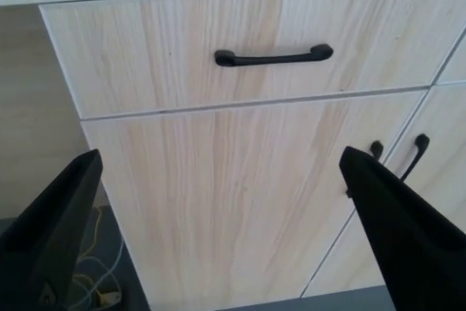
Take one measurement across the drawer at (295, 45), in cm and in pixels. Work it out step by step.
Physical size ≈ 45.5 cm
Endpoints: (61, 61), (457, 34)
Apparent size = sqrt((457 - 61)^2 + (61 - 34)^2) = 397 px
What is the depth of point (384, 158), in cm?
50.6
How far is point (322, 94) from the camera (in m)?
0.41
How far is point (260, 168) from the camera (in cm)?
48.5
